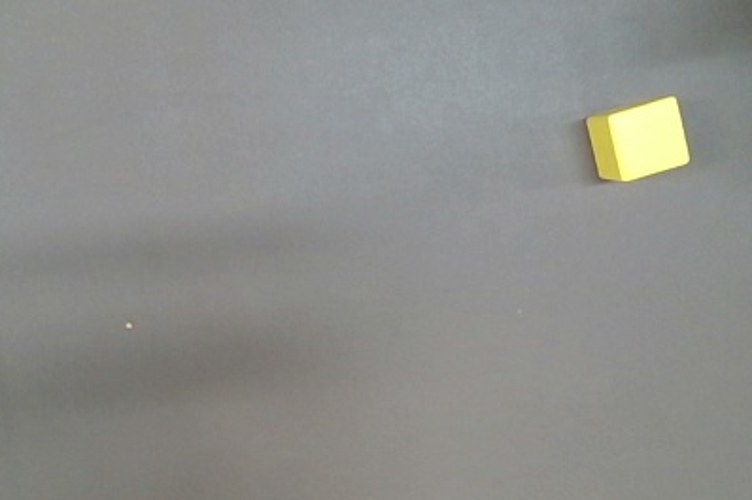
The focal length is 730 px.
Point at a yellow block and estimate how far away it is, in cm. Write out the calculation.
Position in the image: (641, 142)
Edges: (630, 105), (647, 175)
Size in the image = √((647 − 630)² + (175 − 105)²) = 72 px
Real size ≈ 5.1 cm
Depth = focal length × real size / size in the image = 730 × 5.1 / 72 = 51.7 cm
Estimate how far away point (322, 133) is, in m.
0.564
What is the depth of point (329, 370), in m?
0.591
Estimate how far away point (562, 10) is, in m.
0.547
